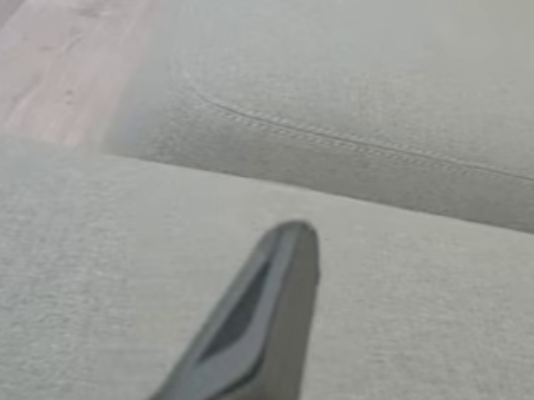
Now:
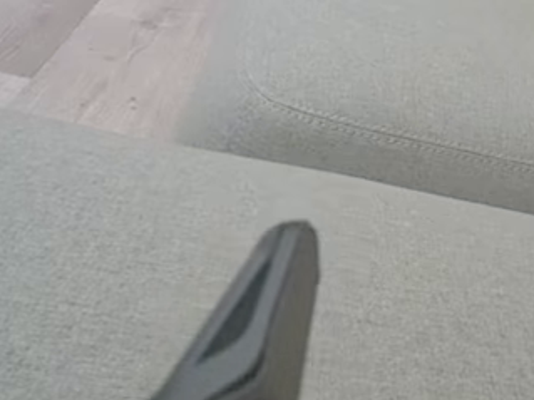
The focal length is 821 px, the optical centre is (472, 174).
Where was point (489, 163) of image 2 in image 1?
[441, 167]
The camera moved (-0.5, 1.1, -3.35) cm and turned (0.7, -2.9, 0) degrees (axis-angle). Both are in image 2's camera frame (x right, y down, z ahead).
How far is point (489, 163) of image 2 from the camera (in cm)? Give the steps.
Same point in image 1: (441, 167)
Lens distortion: small
With the camera's turn undone = (441, 167) rotated by (-0.7, 2.9, 0) degrees = (483, 177)
Shift in y = 177 - 163 = 14 px
Pixels from centre = 177 - 174 = 3 px
Depth = (focal length · move down - pixels from centre · move ahead) / shift = (821 · 1.1 - 3 · (-3.35)) / 14 = (903.1 - (-10.05)) / 14 = 913.15 / 14 = 65.2 cm
